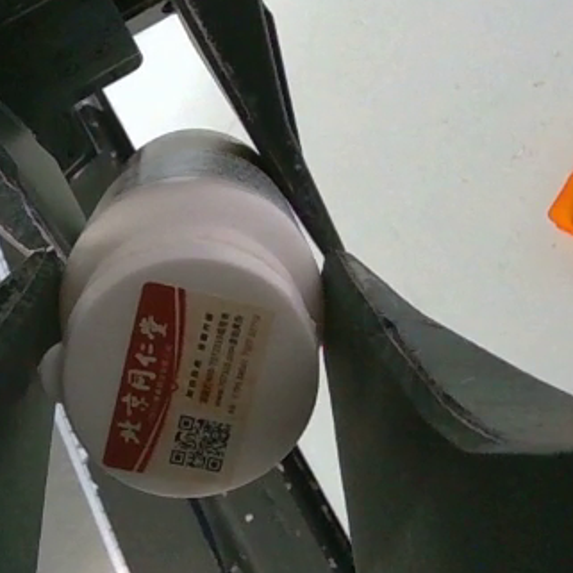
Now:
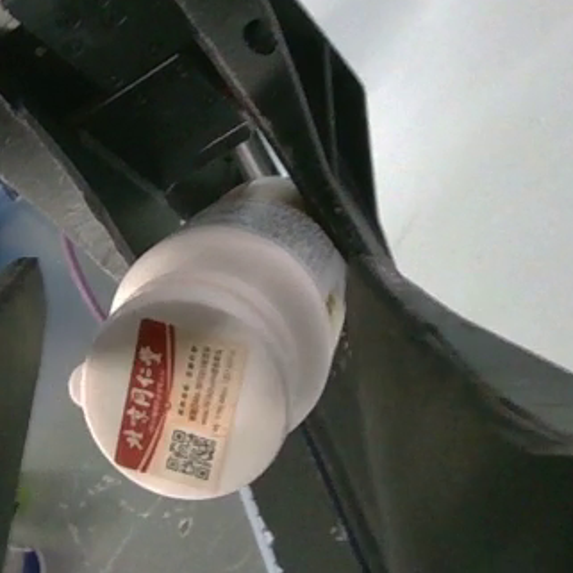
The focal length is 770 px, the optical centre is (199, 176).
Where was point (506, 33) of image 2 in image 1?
out of view
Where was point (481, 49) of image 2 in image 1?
out of view
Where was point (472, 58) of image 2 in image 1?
out of view
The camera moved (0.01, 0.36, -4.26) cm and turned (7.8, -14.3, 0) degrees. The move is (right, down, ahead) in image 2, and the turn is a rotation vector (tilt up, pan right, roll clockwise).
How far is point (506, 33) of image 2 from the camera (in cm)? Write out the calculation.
Match in image 1: out of view, so can't triangulate
Depth ≈ 51.5 cm
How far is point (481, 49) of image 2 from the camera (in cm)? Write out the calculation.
Match in image 1: out of view, so can't triangulate
Depth ≈ 52.7 cm
